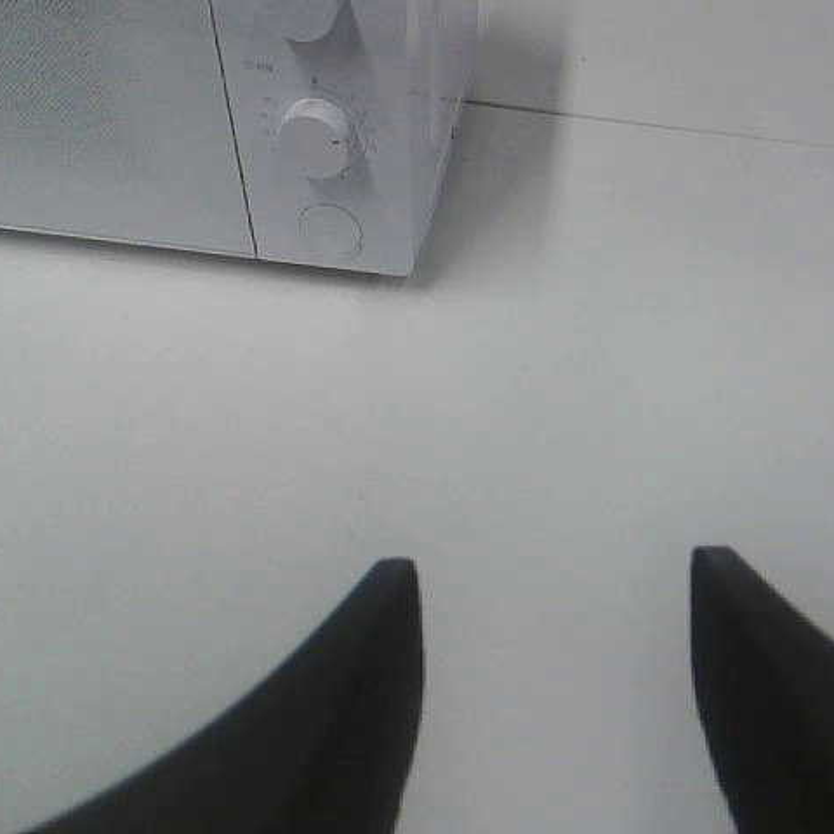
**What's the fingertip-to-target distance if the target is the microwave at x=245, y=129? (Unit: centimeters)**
39.7 centimetres

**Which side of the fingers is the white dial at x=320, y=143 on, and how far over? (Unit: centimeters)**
left 10.5 centimetres

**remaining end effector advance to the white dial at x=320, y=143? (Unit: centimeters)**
34.9 centimetres

